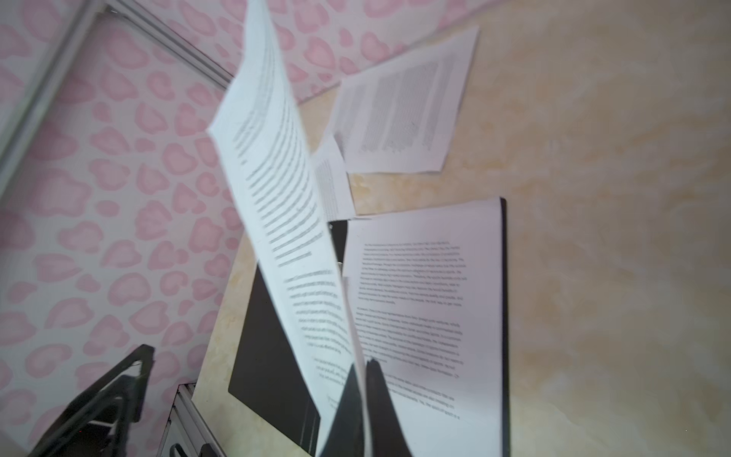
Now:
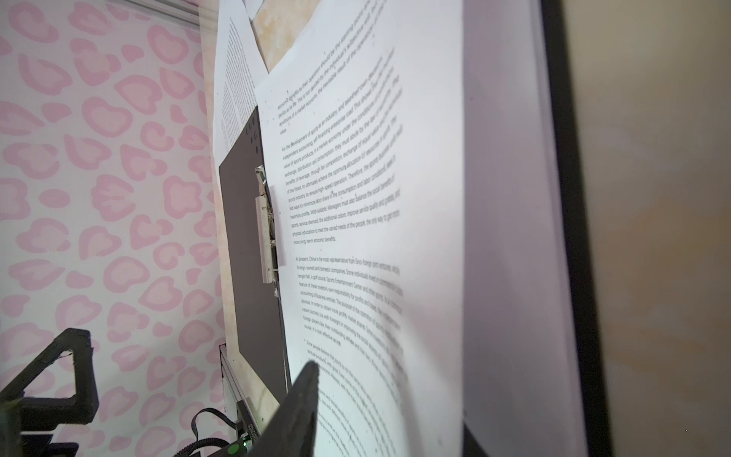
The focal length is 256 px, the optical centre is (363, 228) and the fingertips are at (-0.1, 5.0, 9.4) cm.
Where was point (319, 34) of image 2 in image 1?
[408, 227]
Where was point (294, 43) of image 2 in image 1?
[386, 214]
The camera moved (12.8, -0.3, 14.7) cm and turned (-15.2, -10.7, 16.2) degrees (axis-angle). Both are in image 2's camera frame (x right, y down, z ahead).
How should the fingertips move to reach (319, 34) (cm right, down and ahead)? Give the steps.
Same point in image 1: (408, 227)
Lens distortion: small
With the camera's turn undone = (408, 227) rotated by (15.2, 10.7, -16.2) degrees = (450, 135)
Shift in x = 450 − 319 = 131 px
Pixels from centre = 450 − 363 = 87 px
Depth = (focal length × move right − pixels from centre × move ahead) / shift = (256 × 12.8 − 87 × 14.7) / 131 = (3276.8 − 1278.9) / 131 = 1997.9 / 131 = 15.3 cm
Right of the camera ≈ -2.6 cm
Down from the camera ≈ -10.9 cm
Offset = (right, down, depth) − fingertips = (-2.6, -10.9, 15.3) − (-0.1, 5.0, 9.4) = (-2.5, -15.9, 5.9) cm
Between the fingers? no
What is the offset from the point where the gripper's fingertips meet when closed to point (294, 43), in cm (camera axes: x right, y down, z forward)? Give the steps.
Same point in image 1: (386, 214)
Lens distortion: small
With the camera's turn undone = (386, 214) rotated by (15.2, 10.7, -16.2) degrees = (422, 128)
Shift in x = 422 − 294 = 128 px
Pixels from centre = 422 − 363 = 59 px
Depth = (focal length × move right − pixels from centre × move ahead) / shift = (256 × 12.8 − 59 × 14.7) / 128 = (3276.8 − 867.3) / 128 = 2409.5 / 128 = 18.8 cm
Right of the camera ≈ -5.0 cm
Down from the camera ≈ -12.8 cm
Offset = (right, down, depth) − fingertips = (-5.0, -12.8, 18.8) − (-0.1, 5.0, 9.4) = (-4.9, -17.8, 9.4) cm
Between the fingers? no
